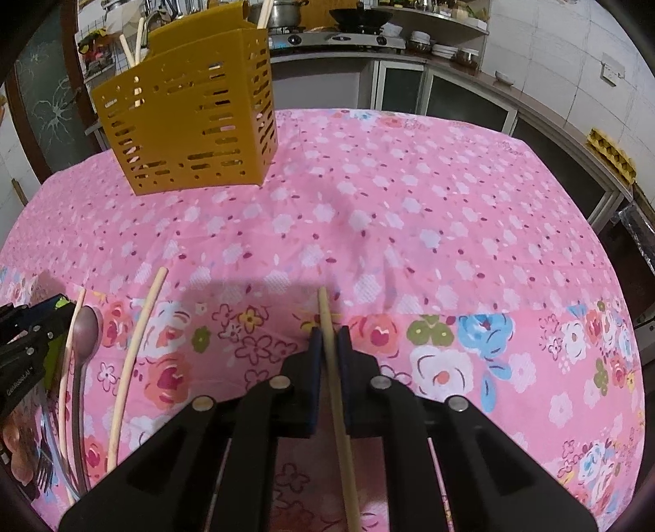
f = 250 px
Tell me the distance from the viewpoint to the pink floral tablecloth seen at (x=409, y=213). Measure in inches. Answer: It's roughly 7 in from the lens.
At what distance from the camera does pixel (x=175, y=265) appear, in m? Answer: Approximately 0.15 m.
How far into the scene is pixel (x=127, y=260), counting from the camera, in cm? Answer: It's roughly 15 cm from the lens.
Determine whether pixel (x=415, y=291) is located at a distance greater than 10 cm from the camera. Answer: yes
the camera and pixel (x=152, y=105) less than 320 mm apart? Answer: yes
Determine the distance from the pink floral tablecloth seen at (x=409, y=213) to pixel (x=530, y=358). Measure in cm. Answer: About 13 cm, straight-line.
